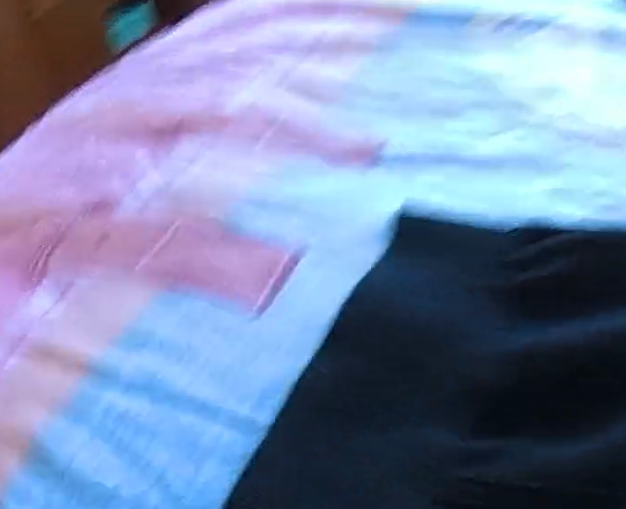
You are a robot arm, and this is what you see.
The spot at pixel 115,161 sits 320 mm from the camera.
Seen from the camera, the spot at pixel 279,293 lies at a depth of 223 mm.
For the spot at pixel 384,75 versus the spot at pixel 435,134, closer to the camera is the spot at pixel 435,134.
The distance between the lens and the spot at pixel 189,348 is 204 mm.
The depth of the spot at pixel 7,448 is 175 mm.
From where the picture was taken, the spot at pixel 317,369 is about 185 mm away.
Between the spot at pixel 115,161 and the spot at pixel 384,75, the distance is 188 mm.
